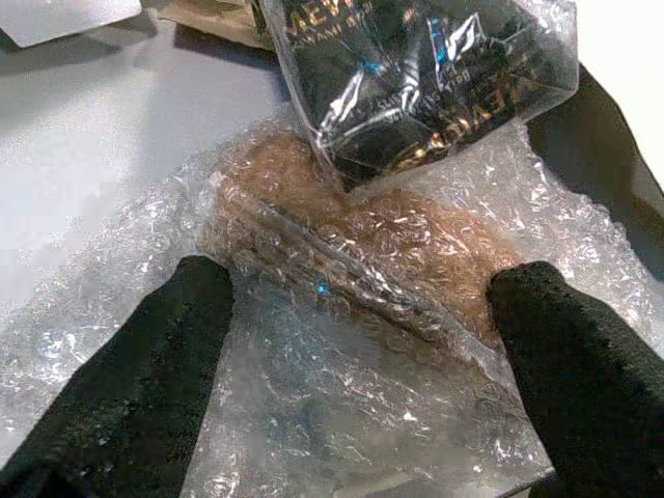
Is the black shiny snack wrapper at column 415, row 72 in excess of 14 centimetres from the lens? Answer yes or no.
No
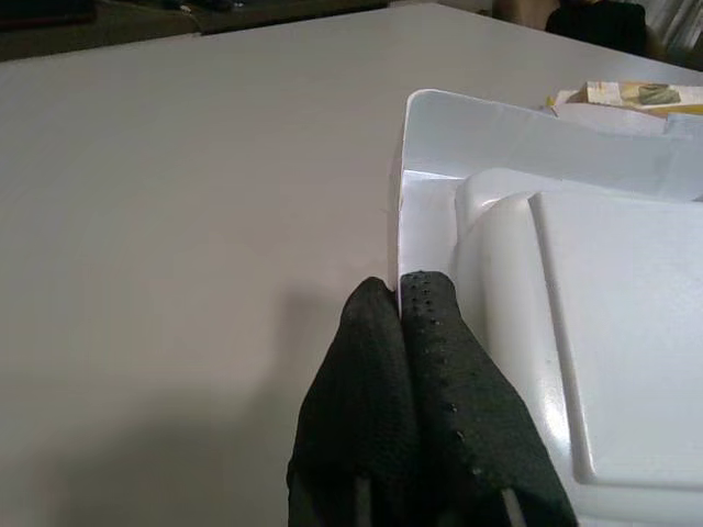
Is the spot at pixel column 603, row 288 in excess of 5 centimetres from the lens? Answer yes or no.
Yes
